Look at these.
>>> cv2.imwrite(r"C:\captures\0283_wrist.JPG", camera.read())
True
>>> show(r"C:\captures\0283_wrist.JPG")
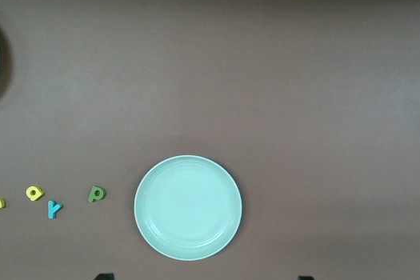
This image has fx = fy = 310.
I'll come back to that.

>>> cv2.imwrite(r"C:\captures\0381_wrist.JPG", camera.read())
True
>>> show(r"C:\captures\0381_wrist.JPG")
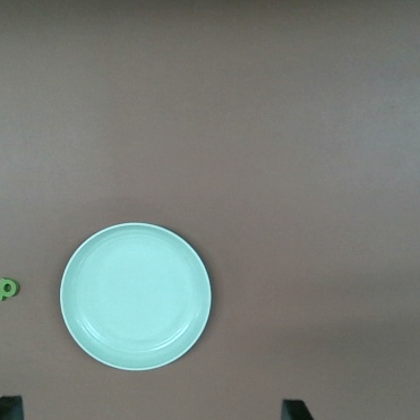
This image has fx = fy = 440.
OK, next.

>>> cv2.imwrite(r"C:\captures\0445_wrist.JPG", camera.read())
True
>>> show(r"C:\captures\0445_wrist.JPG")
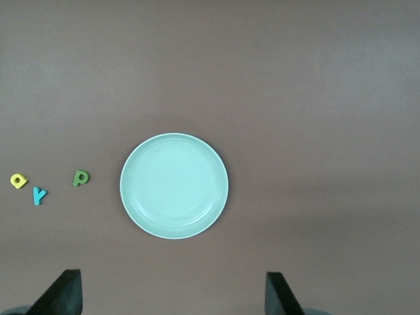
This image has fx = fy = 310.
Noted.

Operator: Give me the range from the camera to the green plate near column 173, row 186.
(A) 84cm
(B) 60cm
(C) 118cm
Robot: (B)
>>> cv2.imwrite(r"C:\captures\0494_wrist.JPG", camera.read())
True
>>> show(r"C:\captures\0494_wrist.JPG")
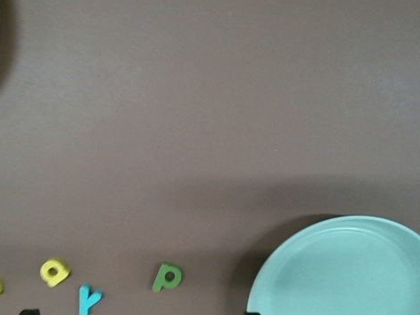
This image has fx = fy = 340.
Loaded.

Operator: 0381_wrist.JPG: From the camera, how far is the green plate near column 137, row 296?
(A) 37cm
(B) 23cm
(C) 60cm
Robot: (C)
